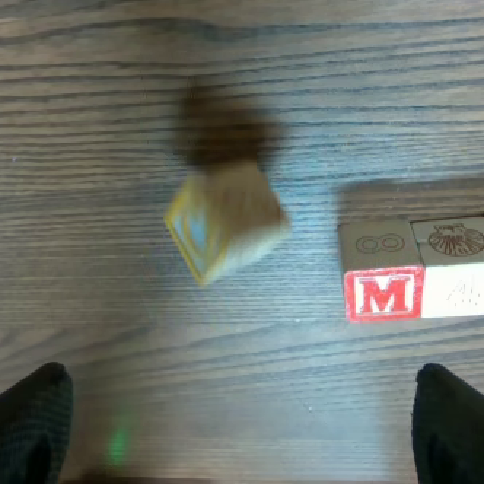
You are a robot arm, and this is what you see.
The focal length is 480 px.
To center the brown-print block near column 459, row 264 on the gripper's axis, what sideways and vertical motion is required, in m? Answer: 0.086 meters right; 0.020 meters down
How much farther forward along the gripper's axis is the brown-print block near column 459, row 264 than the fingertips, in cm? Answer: 8.3 centimeters
